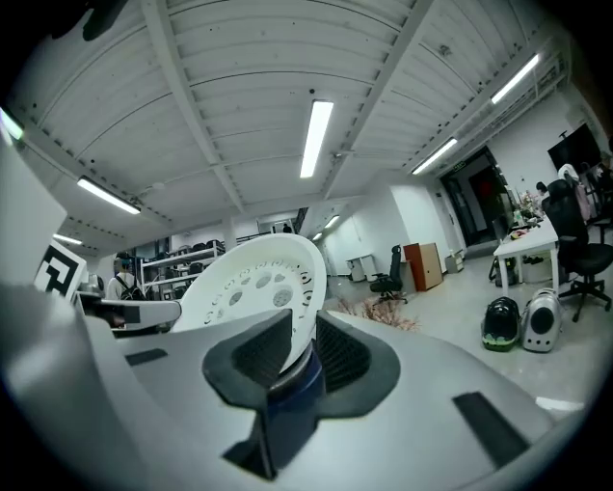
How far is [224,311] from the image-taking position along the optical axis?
193 mm

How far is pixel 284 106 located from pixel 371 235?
352.6 centimetres

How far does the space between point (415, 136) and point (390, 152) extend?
598 millimetres

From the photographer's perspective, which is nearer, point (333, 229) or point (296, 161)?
point (296, 161)

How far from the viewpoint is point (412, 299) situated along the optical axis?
228.6 centimetres

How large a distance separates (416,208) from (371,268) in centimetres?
193.5

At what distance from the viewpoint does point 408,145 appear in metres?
2.179

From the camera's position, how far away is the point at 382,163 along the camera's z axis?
272.3cm

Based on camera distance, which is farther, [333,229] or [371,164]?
[333,229]

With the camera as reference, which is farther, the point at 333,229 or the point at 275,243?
the point at 333,229

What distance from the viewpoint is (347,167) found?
8.853 feet

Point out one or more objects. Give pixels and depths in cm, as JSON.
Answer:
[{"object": "steamer tray", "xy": [253, 285], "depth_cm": 21.5}]

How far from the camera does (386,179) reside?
290.2cm

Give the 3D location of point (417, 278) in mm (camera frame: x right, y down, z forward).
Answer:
(2273, 685, 2525)

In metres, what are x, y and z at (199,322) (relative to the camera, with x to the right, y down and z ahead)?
(-0.152, 0.111, 0.166)

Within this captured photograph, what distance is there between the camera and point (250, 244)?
23.7 cm

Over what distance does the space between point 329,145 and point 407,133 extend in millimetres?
1494

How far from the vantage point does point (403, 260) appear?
2685 millimetres
